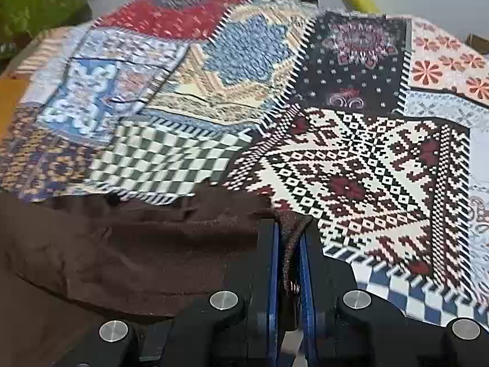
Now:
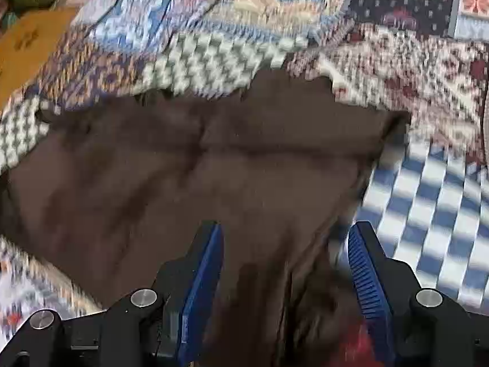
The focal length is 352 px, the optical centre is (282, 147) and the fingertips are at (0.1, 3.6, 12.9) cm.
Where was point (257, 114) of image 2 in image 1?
[193, 240]
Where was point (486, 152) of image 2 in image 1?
[434, 252]
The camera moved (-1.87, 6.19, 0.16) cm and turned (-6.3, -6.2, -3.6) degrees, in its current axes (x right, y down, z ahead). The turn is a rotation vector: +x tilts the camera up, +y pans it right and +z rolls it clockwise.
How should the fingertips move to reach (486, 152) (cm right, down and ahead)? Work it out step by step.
Match in image 1: (434, 252)
Lens distortion: too large to triangulate
Depth ≈ 25.3 cm
Right of the camera ≈ 16.7 cm
Down from the camera ≈ 0.4 cm
Offset = (right, down, depth) − fingertips = (16.7, 0.4, 25.3) − (0.1, 3.6, 12.9) = (16.6, -3.2, 12.4) cm
Between the fingers? no
